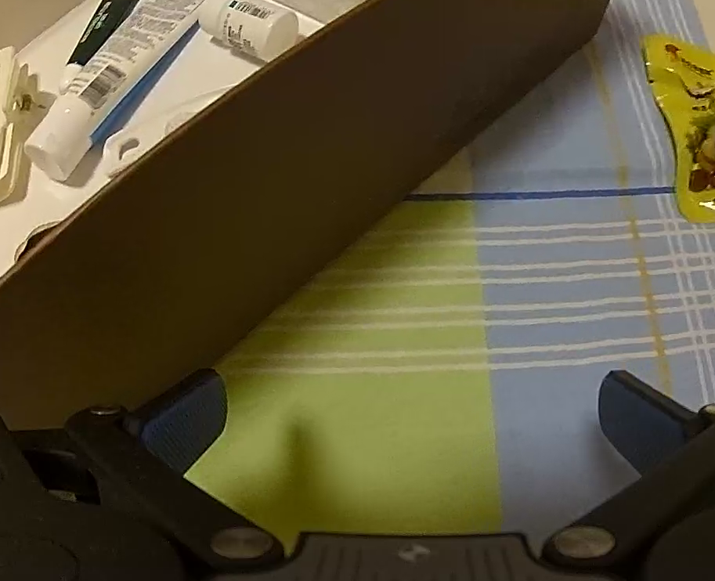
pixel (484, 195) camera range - 236 millimetres
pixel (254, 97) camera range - 124 millimetres
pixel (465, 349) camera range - 212 millimetres
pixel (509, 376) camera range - 206 millimetres
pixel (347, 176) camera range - 187 millimetres
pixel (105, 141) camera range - 257 millimetres
